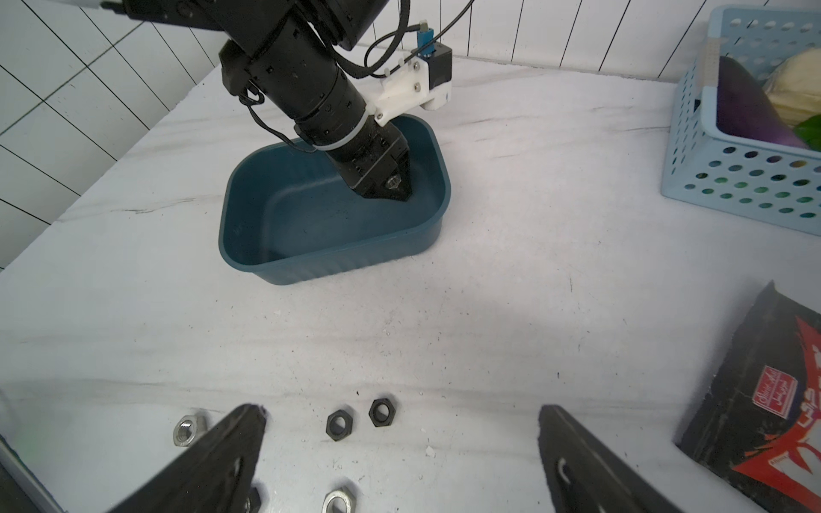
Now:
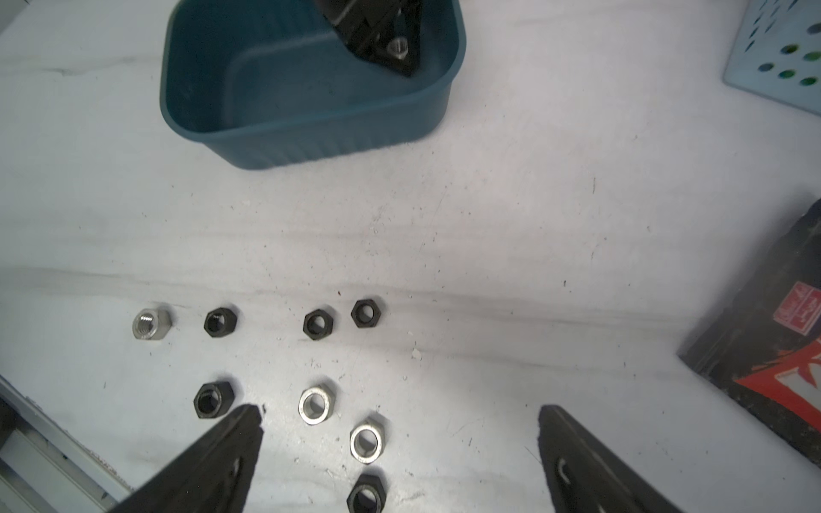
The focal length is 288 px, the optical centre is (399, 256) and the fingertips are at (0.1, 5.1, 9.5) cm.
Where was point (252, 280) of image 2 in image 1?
[280, 383]
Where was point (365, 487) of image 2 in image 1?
out of view
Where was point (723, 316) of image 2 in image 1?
[706, 402]
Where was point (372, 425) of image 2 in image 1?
out of view
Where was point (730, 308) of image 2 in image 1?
[710, 394]
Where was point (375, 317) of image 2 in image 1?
[391, 415]
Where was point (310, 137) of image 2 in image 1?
[332, 259]
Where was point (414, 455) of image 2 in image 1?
out of view
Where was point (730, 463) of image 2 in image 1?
out of view
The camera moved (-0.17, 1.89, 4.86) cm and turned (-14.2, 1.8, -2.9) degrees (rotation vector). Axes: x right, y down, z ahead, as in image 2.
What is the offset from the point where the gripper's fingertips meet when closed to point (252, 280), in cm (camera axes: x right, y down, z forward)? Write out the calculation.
In image 1: (280, 383)
Lens distortion: small
Without the rotation = (280, 383) rotated by (14.2, -1.8, 2.9) degrees = (274, 300)
Disparity in x = 274 − 252 = 22 px
Pixels from centre = 274 − 399 = -125 px
Depth = (focal length × move right − pixels from centre × move ahead) / disparity = (288 × (-0.17) − (-125) × 4.86) / 22 = (-48.96 − (-607.5)) / 22 = 558.54 / 22 = 25.4 cm
Right of the camera = (x − centre x) × depth / focal length = (252 − 399) × 25.4 / 288 = -13.0 cm
Down from the camera = (y − centre y) × depth / focal length = (280 − 256) × 25.4 / 288 = 2.1 cm
Offset = (right, down, depth) − fingertips = (-13.0, 2.1, 25.4) − (0.1, 5.1, 9.5) = (-13.1, -3.0, 15.9) cm
Between the fingers? no
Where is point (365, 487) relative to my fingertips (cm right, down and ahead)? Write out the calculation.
In image 1: out of view, so can't triangulate
Estimated depth ≈ 19.4 cm
Right of the camera ≈ -2.3 cm
Down from the camera ≈ 14.5 cm
Offset = (right, down, depth) − fingertips = (-2.3, 14.5, 19.4) − (0.1, 5.1, 9.5) = (-2.4, 9.4, 9.9) cm
Between the fingers? no
